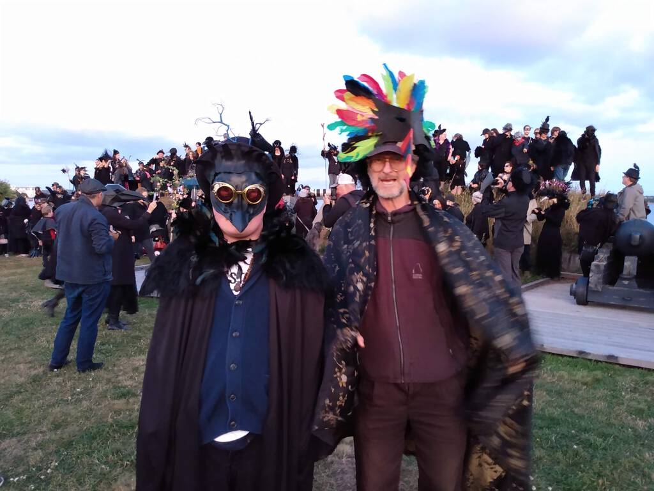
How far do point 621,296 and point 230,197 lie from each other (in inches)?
304

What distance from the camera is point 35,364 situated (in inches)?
227

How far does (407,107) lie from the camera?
2.47 m

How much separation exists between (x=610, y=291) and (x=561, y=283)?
2367 millimetres

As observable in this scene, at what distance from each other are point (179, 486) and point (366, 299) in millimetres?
1168

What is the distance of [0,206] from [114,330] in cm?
1626

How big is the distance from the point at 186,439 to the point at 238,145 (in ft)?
4.44

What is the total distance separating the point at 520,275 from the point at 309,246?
9.27 m

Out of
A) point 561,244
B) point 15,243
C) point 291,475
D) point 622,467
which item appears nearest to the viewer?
point 291,475

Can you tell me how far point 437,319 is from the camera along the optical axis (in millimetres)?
2303

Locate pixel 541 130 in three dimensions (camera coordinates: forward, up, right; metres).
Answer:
(13.49, 3.23, 6.04)

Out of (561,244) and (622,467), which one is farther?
(561,244)

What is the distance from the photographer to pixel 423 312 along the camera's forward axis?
7.50 ft

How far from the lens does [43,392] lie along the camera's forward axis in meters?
4.96

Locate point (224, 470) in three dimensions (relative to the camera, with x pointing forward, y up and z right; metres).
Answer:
(2.11, -0.99, -0.45)

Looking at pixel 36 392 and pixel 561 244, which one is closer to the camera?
pixel 36 392

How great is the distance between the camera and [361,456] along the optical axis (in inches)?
93.4

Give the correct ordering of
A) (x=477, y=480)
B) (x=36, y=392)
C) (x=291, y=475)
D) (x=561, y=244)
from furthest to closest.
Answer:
(x=561, y=244) → (x=36, y=392) → (x=477, y=480) → (x=291, y=475)

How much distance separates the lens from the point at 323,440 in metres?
2.22

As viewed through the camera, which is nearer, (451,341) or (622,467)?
(451,341)

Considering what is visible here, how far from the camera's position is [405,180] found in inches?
95.5

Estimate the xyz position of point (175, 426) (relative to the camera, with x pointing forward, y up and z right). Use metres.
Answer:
(2.09, -0.79, -0.66)

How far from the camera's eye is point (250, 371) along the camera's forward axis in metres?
2.09
